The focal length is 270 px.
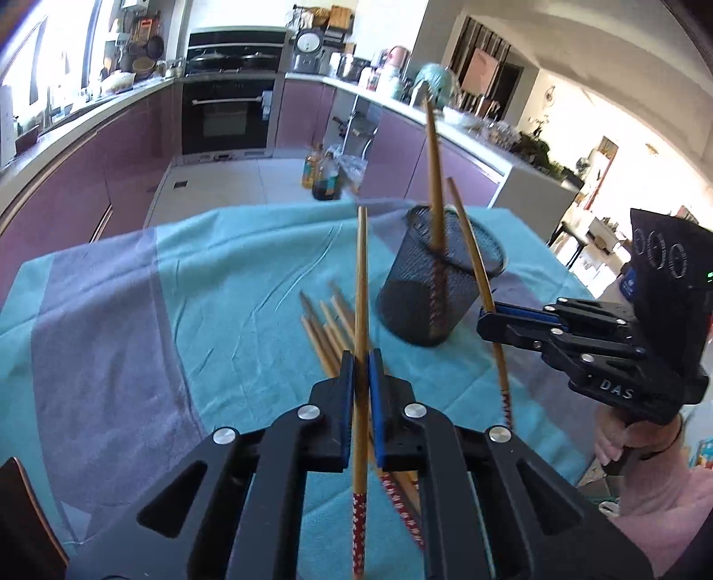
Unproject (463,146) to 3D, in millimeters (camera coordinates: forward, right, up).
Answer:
(742, 331, 449)

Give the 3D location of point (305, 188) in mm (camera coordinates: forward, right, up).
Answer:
(1796, -370, 694)

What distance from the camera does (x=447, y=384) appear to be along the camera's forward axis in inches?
7.78

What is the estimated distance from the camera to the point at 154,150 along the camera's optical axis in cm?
122.9

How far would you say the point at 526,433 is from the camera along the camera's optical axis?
0.569ft

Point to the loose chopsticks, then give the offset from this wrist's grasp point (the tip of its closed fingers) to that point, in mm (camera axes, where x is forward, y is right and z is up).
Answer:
(328,333), offset (73, -23, 2)

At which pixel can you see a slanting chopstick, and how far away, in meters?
[479, 270], 0.150 meters

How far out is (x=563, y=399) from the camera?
0.204m

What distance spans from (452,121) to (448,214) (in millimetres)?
983

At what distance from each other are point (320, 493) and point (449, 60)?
3.657 metres

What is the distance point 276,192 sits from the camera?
169.5 cm

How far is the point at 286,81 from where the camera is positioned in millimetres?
1589

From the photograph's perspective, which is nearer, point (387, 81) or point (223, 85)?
point (387, 81)

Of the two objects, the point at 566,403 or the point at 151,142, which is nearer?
the point at 566,403

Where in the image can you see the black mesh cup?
(435, 277)

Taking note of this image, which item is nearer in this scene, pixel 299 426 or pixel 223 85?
pixel 299 426

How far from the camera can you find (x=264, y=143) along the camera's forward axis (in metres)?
1.937

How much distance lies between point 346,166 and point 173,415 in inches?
64.03

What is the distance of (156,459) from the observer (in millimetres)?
104

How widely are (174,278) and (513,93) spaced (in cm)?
462.2
